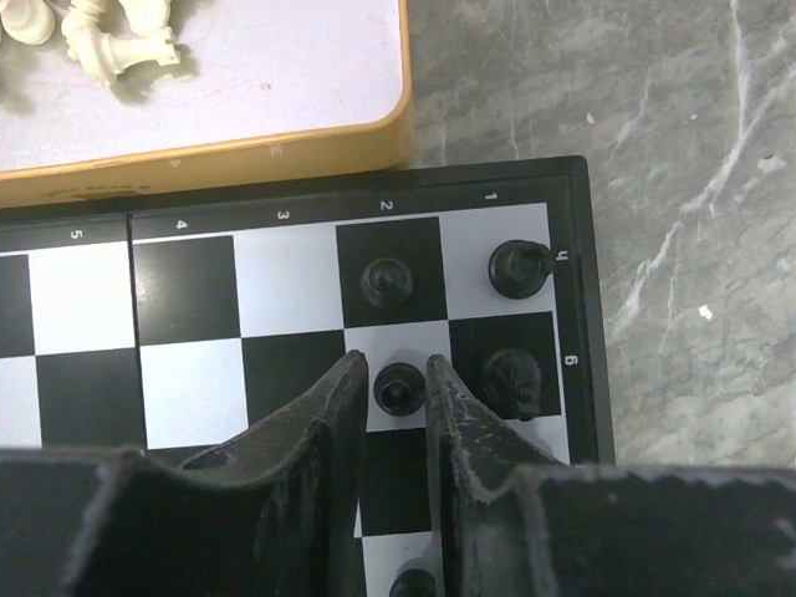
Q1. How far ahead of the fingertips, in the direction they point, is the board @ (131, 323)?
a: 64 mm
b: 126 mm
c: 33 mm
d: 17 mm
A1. d

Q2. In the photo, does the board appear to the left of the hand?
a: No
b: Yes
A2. b

